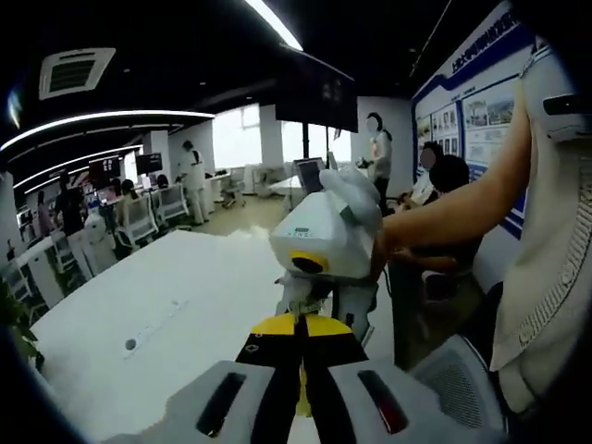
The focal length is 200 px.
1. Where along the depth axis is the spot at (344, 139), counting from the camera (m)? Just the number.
4.291
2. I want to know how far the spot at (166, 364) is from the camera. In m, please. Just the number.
0.270
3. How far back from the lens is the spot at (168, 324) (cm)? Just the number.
39.1
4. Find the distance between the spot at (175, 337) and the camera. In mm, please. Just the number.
355
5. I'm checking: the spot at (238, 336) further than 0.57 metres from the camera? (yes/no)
No.
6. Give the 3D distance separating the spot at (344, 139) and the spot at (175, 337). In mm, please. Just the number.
4743
